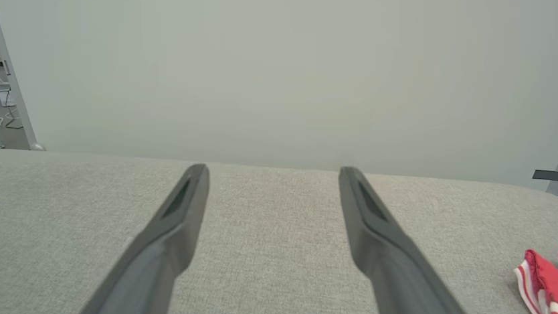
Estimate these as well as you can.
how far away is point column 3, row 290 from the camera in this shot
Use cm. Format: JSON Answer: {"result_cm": 26.4}
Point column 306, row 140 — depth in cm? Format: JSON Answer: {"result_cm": 69.9}
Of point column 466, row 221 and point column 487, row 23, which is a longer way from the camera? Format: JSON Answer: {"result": "point column 487, row 23"}
